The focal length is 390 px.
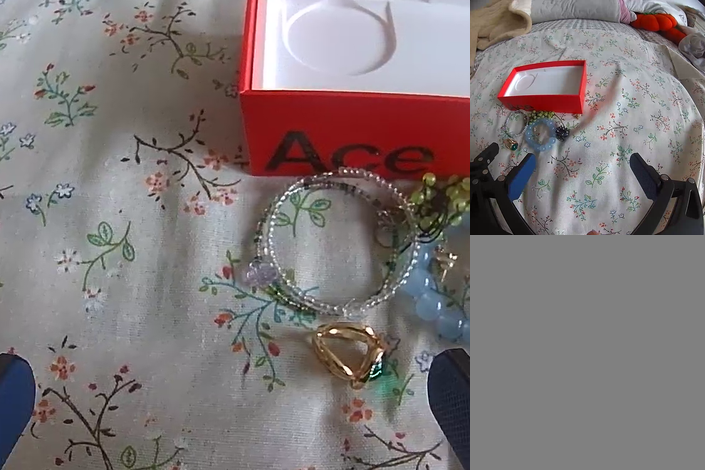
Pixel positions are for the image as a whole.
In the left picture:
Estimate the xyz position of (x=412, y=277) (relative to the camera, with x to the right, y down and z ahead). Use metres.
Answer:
(0.073, 0.018, 0.179)

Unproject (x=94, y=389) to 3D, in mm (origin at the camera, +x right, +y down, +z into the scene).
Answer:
(-54, 61, 166)

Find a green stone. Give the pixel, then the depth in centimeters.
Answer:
[348,353], 16.8 centimeters

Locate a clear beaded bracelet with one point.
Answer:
(331, 249)

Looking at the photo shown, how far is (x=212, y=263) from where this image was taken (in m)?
0.187

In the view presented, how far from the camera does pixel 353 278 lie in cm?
18.2

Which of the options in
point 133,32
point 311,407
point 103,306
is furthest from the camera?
point 133,32

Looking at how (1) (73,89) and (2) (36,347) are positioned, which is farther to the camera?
(1) (73,89)

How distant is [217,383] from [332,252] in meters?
0.071

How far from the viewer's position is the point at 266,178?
20.5 cm

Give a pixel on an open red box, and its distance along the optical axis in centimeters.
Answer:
(446,133), 16.4 centimeters

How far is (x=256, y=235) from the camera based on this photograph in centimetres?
19.1

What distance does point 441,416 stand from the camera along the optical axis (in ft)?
0.319

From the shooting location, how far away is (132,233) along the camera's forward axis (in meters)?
0.194

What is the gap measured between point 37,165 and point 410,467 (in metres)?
0.210

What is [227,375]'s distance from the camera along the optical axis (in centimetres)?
16.7

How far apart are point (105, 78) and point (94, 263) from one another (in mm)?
105

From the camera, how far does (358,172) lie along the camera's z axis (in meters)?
0.193

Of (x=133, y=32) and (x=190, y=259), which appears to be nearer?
(x=190, y=259)

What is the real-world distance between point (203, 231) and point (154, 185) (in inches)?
1.26
